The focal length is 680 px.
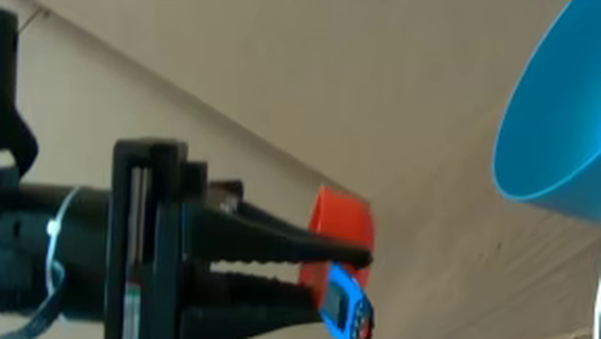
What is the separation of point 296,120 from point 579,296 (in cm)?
62.0

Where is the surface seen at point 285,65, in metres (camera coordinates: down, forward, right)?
(-0.138, 0.927, -0.020)

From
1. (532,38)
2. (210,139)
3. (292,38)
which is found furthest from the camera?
(210,139)

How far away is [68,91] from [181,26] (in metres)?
0.230

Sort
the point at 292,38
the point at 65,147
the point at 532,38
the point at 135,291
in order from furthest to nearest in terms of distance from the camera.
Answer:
the point at 65,147 → the point at 292,38 → the point at 532,38 → the point at 135,291

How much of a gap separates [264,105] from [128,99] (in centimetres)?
23.0

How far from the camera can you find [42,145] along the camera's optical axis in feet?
3.298

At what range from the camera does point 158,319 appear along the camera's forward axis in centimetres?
25.3

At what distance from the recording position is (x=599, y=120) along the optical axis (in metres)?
0.430

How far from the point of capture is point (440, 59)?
2.651ft

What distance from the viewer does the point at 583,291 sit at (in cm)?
44.2

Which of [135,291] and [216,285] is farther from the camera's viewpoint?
[216,285]

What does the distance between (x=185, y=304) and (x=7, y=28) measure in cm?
13.2

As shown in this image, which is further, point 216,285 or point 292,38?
point 292,38

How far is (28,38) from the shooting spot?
104.6 centimetres

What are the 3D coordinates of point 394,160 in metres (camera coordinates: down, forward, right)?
(-0.013, 1.002, 0.138)

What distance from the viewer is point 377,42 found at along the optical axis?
0.829m

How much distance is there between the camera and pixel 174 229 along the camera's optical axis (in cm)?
25.2

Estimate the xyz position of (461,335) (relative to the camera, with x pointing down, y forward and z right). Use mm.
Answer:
(141, 570, 136)

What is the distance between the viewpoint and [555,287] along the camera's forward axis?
18.81 inches

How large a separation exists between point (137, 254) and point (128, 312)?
0.022 metres
